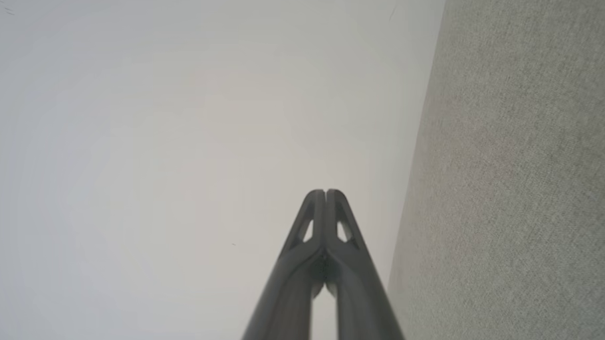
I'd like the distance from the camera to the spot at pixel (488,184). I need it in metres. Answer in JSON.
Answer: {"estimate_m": 0.232}
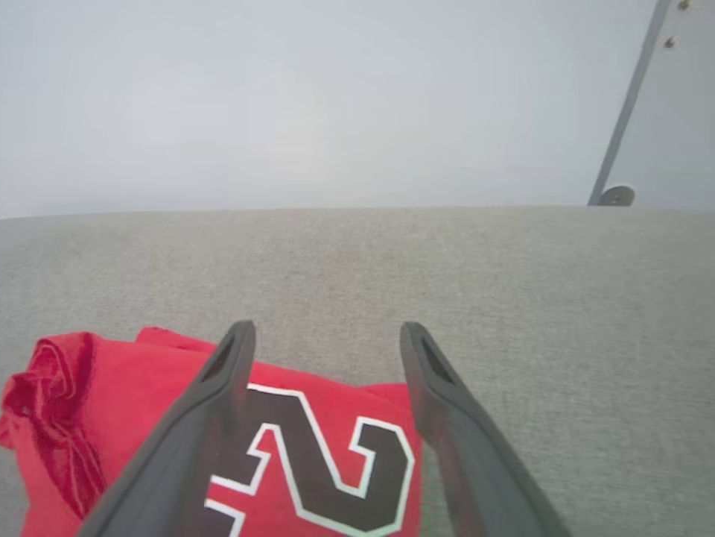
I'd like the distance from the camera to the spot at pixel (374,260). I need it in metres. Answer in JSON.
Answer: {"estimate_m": 0.315}
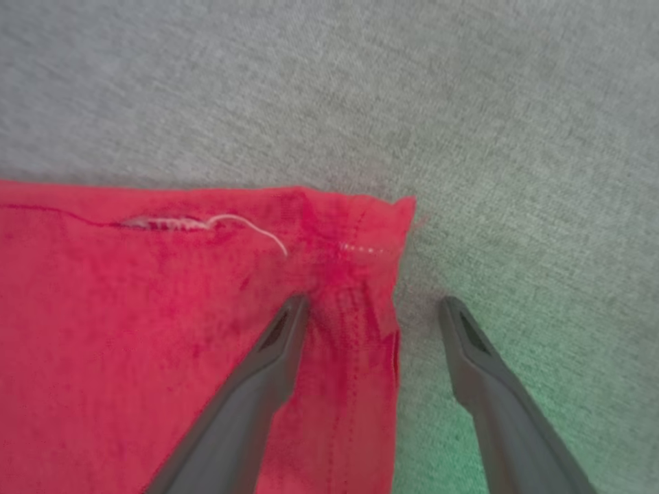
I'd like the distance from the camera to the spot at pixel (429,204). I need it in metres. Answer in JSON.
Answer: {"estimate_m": 0.105}
